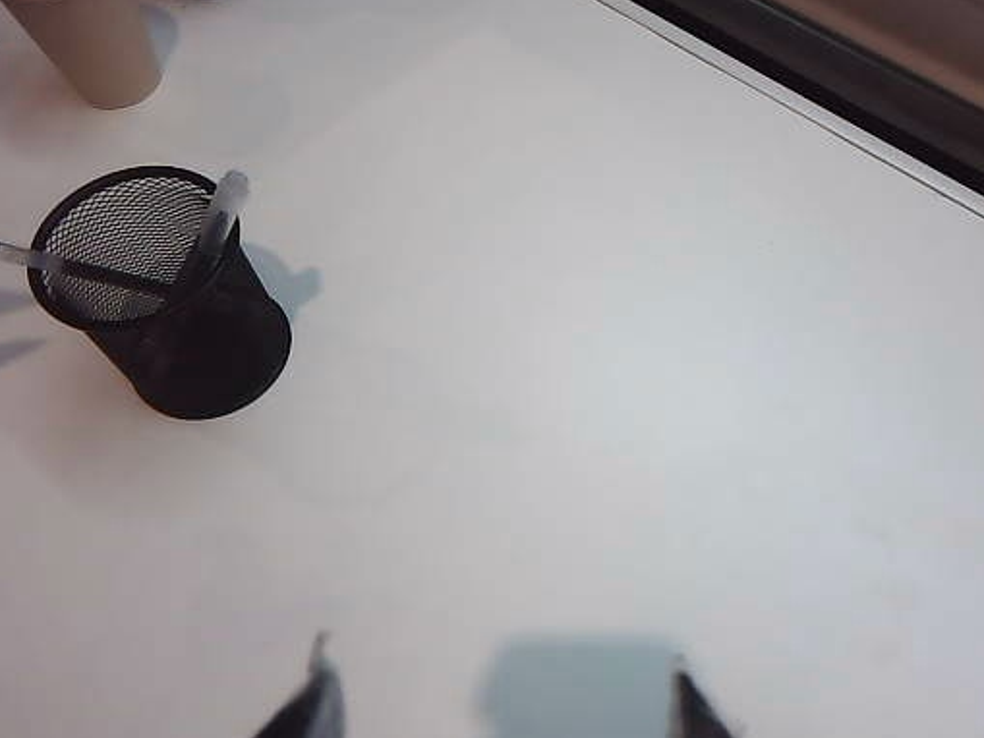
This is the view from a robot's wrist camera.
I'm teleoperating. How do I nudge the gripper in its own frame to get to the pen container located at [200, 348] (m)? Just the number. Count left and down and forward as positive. 0.174, 0.132, 0.280
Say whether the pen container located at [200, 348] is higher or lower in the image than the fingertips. higher
